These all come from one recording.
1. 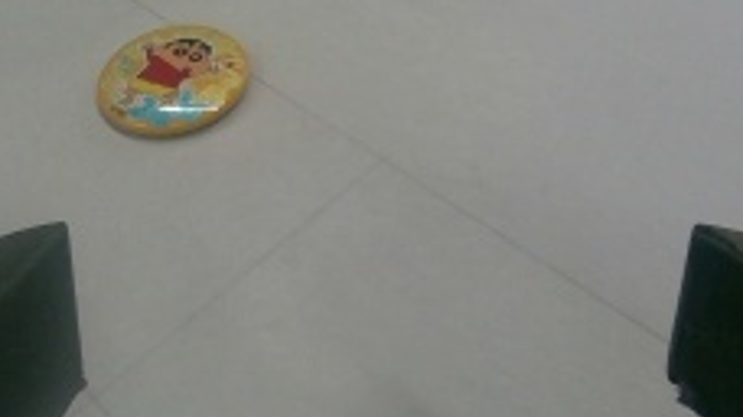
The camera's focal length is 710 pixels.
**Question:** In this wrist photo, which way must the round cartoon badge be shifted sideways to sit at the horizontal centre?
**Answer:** Right

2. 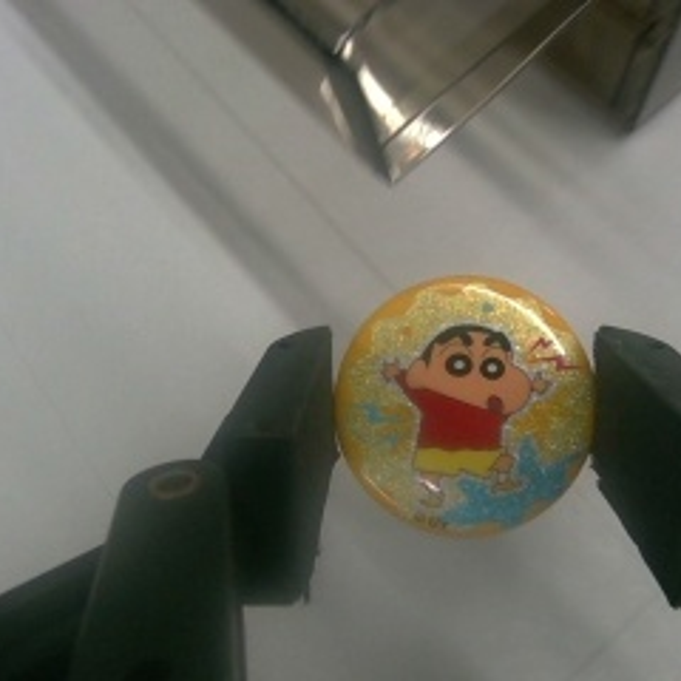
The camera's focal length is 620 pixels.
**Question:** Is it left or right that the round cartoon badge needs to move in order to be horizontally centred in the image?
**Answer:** Left

